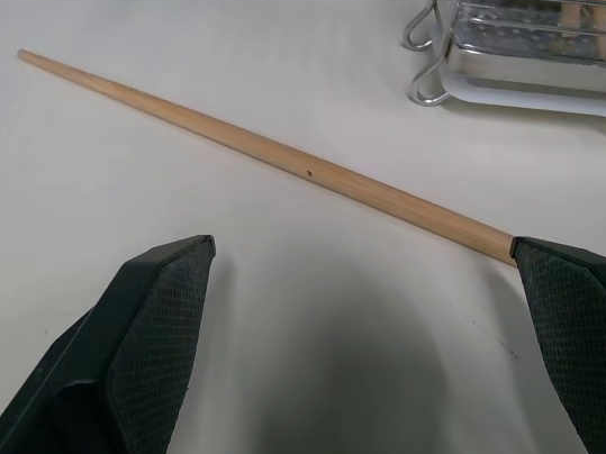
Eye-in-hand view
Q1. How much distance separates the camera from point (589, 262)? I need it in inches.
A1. 2.9

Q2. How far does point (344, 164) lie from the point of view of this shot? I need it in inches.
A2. 6.1

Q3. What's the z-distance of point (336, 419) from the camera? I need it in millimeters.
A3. 97

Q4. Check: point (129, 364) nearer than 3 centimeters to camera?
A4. No

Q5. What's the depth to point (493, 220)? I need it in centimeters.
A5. 13.9

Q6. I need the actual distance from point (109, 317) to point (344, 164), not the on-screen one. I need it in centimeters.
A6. 10.6

